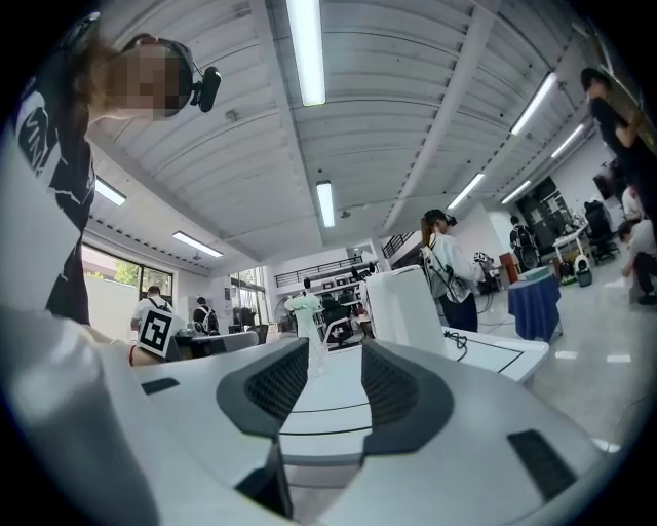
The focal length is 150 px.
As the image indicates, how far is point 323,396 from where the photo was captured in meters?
0.332

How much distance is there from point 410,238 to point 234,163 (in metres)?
5.789

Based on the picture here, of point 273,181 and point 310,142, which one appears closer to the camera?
point 310,142

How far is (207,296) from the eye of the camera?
13.846ft

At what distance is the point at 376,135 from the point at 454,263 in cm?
186.7

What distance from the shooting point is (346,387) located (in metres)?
0.356

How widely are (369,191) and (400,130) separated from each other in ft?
4.126

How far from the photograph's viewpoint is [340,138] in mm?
1657

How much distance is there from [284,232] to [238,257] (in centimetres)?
182.7

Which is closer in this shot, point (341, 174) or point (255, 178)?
point (255, 178)

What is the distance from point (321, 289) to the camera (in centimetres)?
371.7

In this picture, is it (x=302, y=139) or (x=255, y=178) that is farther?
(x=255, y=178)

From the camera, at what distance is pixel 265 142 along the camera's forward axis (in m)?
1.471

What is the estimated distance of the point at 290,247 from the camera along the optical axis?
4.319 m

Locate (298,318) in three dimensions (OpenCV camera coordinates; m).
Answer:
(-0.137, 0.236, 0.620)

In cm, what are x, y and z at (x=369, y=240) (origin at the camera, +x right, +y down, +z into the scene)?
(109.5, -62.6, 437.4)

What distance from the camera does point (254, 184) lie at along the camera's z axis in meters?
2.021

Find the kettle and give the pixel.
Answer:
[403, 307]
